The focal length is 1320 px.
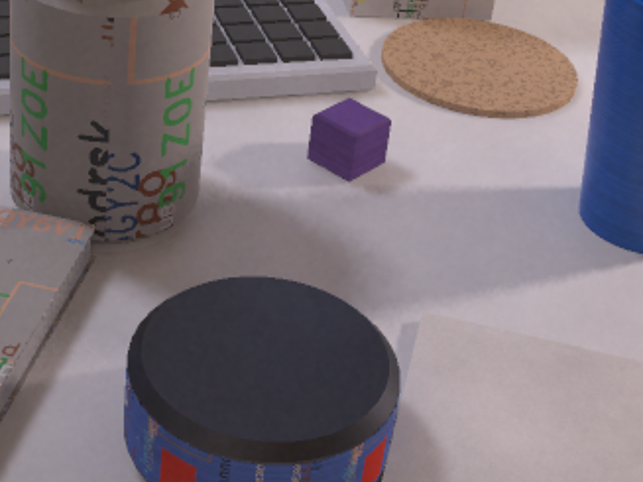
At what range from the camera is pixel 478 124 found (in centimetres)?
61.7

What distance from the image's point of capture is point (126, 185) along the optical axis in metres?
0.487

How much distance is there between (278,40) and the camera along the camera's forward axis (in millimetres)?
630

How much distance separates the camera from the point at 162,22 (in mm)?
453

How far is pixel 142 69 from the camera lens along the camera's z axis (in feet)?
1.511

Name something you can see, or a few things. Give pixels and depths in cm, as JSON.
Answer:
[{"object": "coaster", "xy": [478, 67], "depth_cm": 65.6}]

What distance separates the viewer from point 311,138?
1.858 ft
